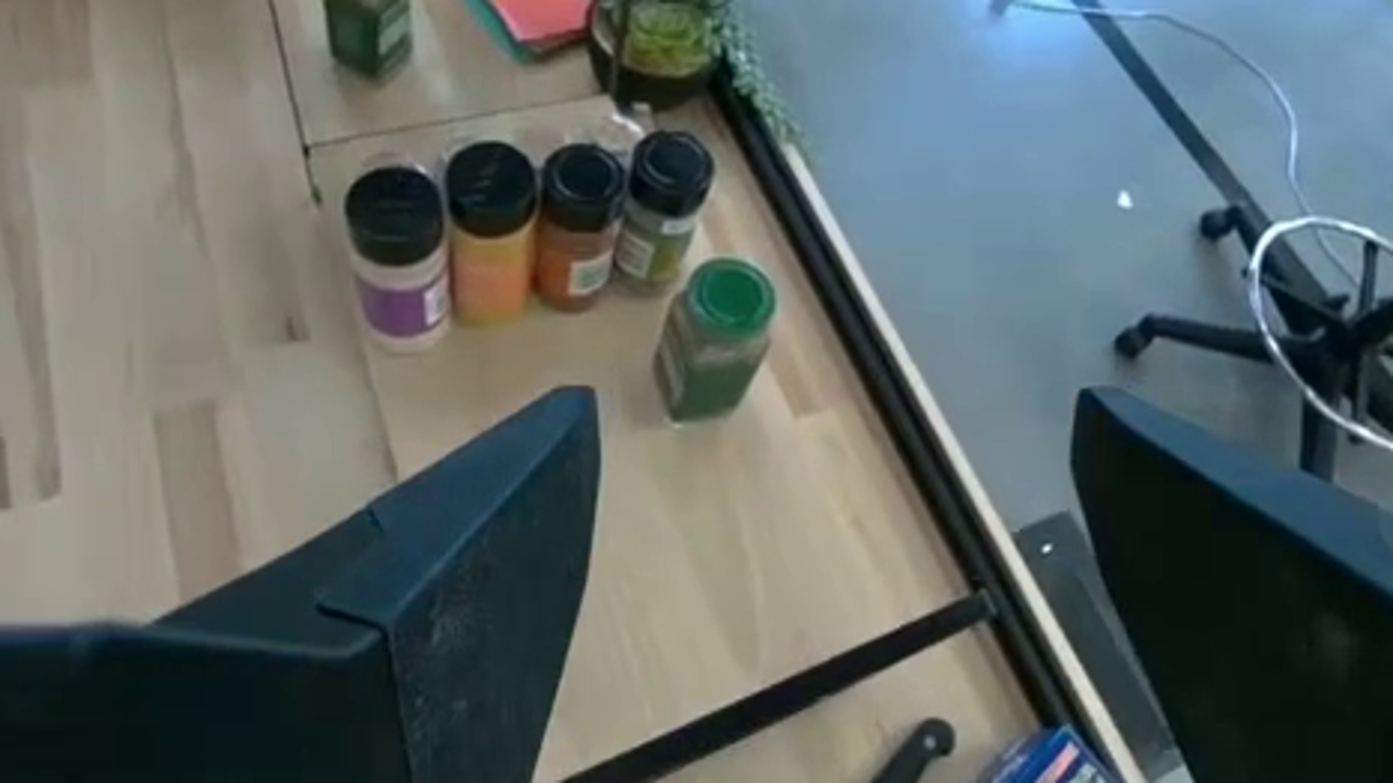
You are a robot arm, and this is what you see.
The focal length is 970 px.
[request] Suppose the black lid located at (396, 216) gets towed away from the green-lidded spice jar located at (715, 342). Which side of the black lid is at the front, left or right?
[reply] Left
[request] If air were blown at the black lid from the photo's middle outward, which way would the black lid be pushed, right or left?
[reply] Left
